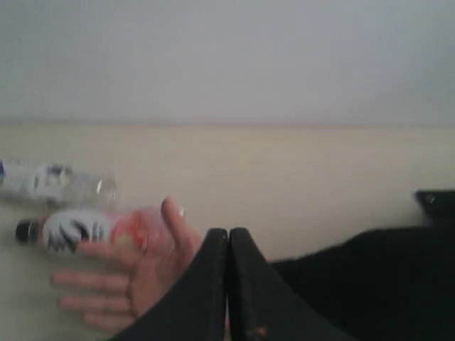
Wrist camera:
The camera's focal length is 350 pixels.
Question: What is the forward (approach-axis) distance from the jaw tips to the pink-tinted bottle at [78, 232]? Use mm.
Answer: I'd say 264 millimeters.

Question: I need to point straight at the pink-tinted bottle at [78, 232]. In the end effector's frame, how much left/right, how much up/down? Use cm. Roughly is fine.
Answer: Move 17 centimeters left and 16 centimeters down.

